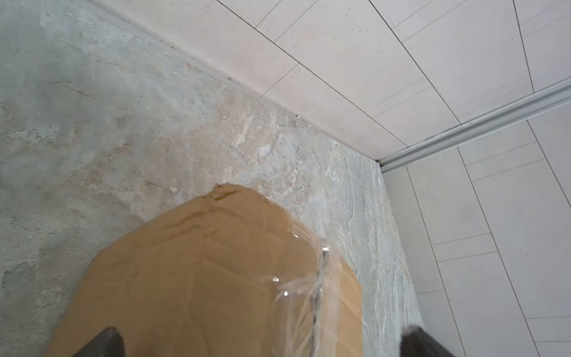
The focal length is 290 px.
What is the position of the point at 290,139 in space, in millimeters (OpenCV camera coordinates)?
(5, -61, 494)

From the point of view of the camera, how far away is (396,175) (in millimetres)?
822

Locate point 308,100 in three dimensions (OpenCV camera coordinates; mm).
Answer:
(40, -136, 546)

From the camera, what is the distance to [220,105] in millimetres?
387

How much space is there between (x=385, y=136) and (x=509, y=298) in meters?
0.399

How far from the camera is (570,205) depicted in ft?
1.973

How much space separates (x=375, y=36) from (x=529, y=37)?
10.30 inches

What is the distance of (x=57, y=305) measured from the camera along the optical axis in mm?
189

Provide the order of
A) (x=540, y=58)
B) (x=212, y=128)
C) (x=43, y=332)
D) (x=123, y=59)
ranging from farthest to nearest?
(x=540, y=58)
(x=212, y=128)
(x=123, y=59)
(x=43, y=332)

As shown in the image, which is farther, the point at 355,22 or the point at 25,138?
the point at 355,22

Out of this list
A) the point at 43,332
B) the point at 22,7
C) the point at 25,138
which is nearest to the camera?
the point at 43,332

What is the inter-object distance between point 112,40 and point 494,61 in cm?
59.8

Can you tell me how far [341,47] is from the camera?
0.444 m

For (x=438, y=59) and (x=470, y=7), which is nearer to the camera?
(x=470, y=7)

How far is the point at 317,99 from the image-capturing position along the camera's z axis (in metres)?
0.544

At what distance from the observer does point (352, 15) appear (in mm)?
398

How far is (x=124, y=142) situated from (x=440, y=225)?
0.719 m

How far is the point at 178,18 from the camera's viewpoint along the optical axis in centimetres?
34.8

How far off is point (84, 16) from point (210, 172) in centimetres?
19.8

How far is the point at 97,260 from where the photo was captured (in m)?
0.206

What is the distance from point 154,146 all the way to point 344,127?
0.455 meters

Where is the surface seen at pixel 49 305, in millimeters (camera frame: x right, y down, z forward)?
(-165, 83, 186)

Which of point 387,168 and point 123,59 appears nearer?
point 123,59
